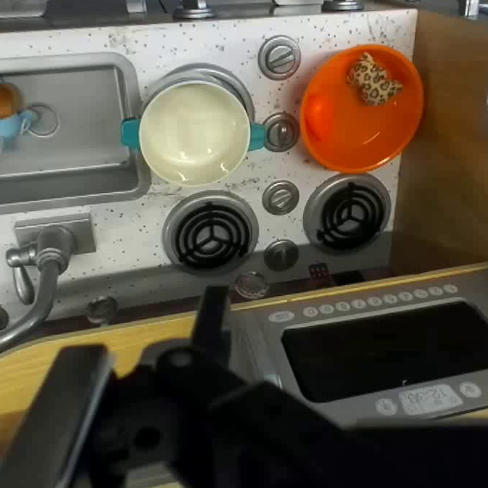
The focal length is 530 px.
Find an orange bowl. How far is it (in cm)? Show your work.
Position in the image: (355, 136)
Endpoints: (362, 45), (362, 172)
Size in the image = 172 - 45 = 127 px
Real size ≈ 15.7 cm
Distance = focal length · real size / size in the image = 530 · 15.7 / 127 = 65.5 cm
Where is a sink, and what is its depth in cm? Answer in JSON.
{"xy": [92, 111], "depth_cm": 68.1}
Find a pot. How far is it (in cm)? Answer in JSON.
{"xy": [195, 129], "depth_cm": 64.4}
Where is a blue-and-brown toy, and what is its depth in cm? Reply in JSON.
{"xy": [0, 111], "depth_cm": 63.2}
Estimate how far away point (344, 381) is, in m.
0.456
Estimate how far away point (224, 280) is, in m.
0.778
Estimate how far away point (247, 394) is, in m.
0.096
